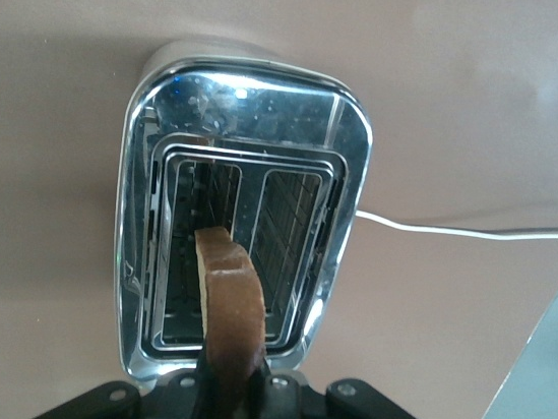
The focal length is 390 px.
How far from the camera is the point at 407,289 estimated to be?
574 mm

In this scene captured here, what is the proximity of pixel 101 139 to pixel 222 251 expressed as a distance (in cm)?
27.6

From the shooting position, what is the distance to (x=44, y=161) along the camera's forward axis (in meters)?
0.371

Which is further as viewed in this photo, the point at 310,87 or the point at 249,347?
the point at 310,87

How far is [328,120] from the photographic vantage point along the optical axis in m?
0.234

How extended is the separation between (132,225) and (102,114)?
18.3 cm

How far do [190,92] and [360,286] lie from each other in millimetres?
411

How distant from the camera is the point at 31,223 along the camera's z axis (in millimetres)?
394

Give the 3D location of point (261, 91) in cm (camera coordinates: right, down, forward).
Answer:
(-1.0, -6.6, 21.8)

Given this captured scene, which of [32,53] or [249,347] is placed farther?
[32,53]

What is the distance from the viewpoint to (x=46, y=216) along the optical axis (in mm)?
395

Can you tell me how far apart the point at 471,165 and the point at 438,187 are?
4.9cm

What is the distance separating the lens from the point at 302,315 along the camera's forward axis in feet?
1.001

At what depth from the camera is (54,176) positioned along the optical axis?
380mm

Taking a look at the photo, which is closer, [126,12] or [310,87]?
[310,87]

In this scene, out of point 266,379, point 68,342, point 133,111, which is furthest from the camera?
point 68,342

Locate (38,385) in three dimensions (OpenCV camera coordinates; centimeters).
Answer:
(-30.6, 22.4, 48.2)

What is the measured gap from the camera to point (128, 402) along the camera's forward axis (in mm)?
115

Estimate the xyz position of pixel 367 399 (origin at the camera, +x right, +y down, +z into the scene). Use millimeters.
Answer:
(25, 53, 110)

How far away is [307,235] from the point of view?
0.273m

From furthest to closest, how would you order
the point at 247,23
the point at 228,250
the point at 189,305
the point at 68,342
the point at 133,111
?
1. the point at 68,342
2. the point at 247,23
3. the point at 189,305
4. the point at 133,111
5. the point at 228,250

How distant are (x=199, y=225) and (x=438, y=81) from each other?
1.020 ft

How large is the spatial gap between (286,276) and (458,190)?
0.320 m
